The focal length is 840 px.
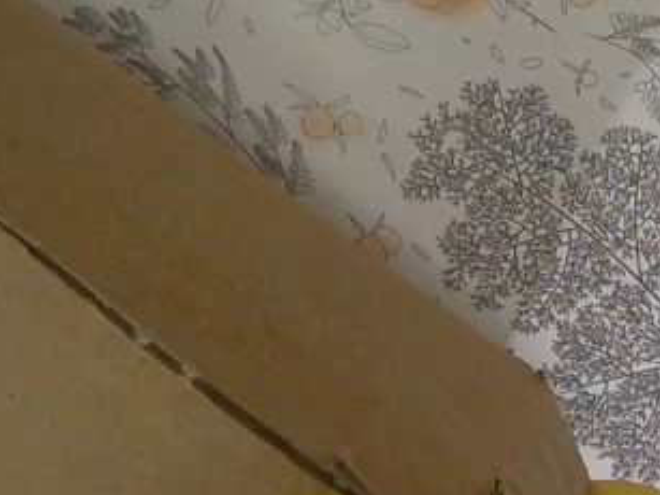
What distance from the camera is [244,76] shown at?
295 mm

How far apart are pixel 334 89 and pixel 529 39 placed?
6.9 cm

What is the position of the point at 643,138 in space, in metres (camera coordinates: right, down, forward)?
(0.105, -0.036, 0.269)

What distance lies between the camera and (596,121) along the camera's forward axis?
0.27 m

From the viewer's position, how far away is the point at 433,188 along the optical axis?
279mm

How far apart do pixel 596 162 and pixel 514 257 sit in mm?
42

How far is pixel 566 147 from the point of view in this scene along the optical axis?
27.3 cm

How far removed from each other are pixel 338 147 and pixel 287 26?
4.7cm

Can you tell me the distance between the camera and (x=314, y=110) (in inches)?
11.39

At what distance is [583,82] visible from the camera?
27.4 centimetres

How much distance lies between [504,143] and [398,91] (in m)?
0.04

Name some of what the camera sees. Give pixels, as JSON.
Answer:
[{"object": "box", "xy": [44, 272]}]

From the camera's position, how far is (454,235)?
276 mm

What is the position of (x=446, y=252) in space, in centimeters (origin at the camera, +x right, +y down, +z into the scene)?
(3.9, 0.2, 27.6)

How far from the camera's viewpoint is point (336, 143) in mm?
287
